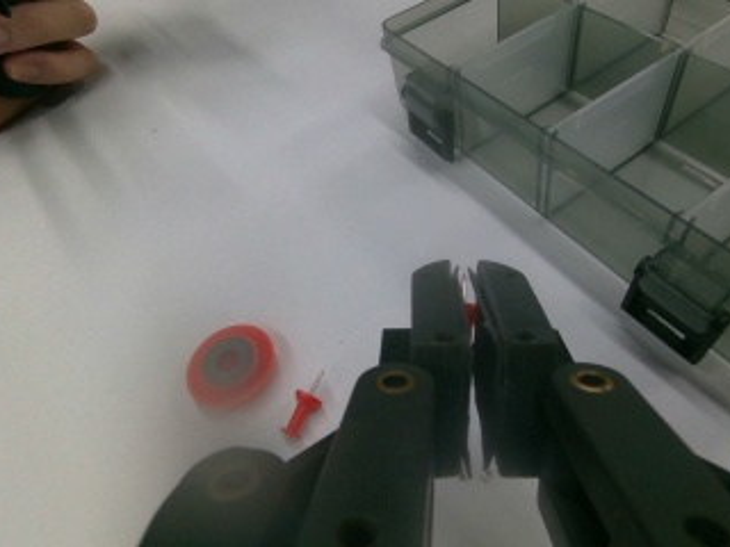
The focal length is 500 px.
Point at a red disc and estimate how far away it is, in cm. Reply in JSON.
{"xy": [231, 361], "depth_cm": 15.9}
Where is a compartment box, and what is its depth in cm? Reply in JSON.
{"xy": [685, 121], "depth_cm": 18.6}
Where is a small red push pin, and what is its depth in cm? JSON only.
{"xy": [309, 404], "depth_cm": 15.1}
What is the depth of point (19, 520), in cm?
14.9
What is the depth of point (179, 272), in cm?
19.8
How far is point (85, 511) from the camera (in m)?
0.148
